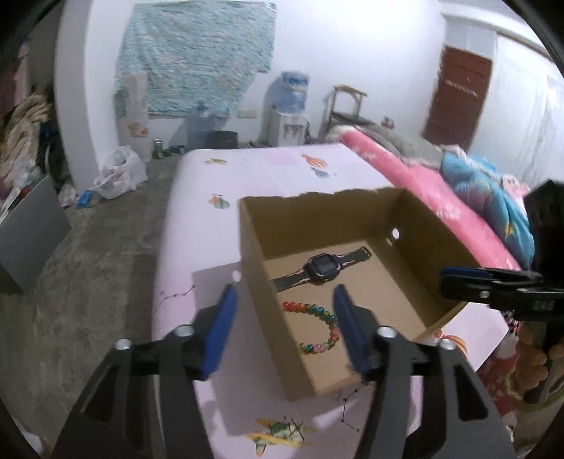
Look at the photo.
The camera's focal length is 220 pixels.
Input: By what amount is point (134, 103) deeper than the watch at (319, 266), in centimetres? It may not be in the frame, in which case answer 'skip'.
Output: Looks like 78.3 centimetres.
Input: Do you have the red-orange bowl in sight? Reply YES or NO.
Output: NO
